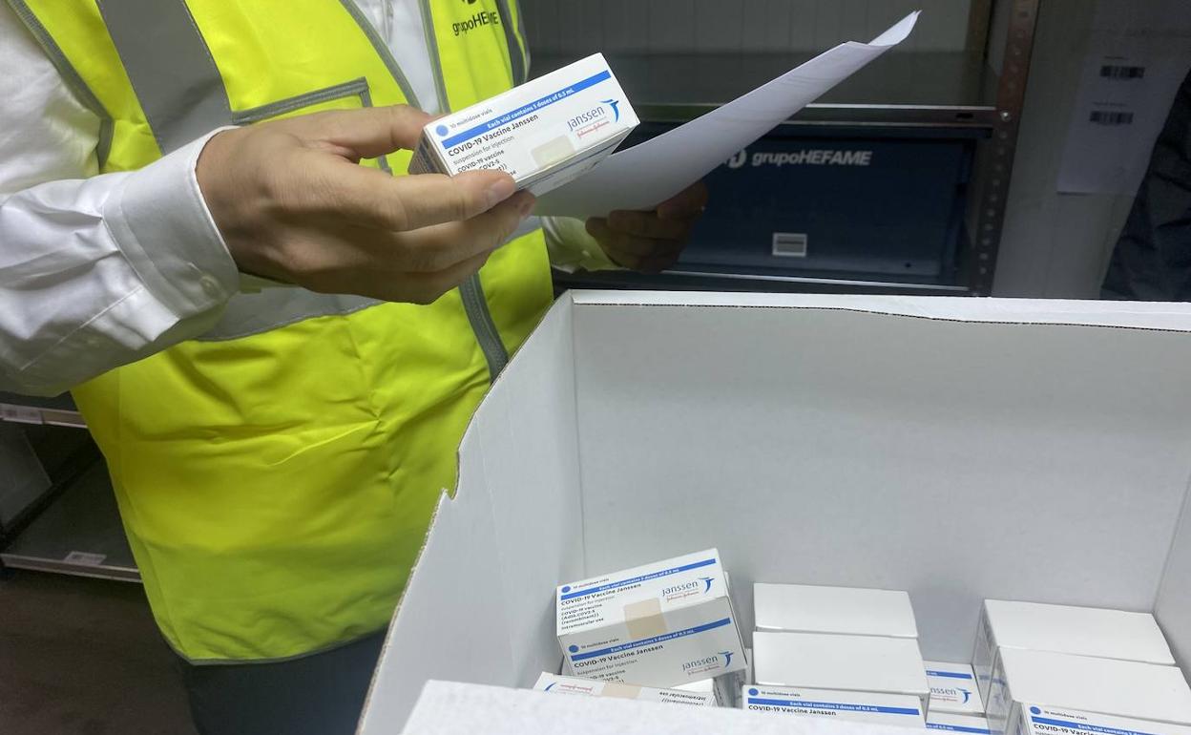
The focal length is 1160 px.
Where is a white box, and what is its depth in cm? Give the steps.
Position in the image: (533, 128)
Opposite edges: (409, 163), (629, 104)
Span in the image = √((629 - 409)² + (163 - 104)²) = 228 px
Actual span ≈ 9.9 cm
Depth = focal length × actual span / span in the image = 1160 × 9.9 / 228 = 50.4 cm
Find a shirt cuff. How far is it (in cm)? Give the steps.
Position in the image: (173, 232)
Opposite edges: (149, 166), (201, 311)
Span in the image = √((201 - 149)² + (311 - 166)²) = 154 px
Actual span ≈ 7.2 cm
Depth = focal length × actual span / span in the image = 1160 × 7.2 / 154 = 54.2 cm
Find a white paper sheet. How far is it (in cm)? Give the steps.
Position in the image: (711, 137)
Opposite edges: (536, 212), (915, 23)
Span in the image = √((915 - 536)² + (212 - 23)²) = 424 px
Actual span ≈ 22.2 cm
Depth = focal length × actual span / span in the image = 1160 × 22.2 / 424 = 60.7 cm
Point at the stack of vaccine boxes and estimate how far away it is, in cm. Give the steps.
Position in the image: (656, 628)
Opposite edges: (557, 619), (739, 635)
Span in the image = √((739 - 557)² + (635 - 619)²) = 183 px
Actual span ≈ 11.1 cm
Depth = focal length × actual span / span in the image = 1160 × 11.1 / 183 = 70.4 cm
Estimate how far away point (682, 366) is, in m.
0.732
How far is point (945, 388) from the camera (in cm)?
70.0
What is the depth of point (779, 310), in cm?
69.8
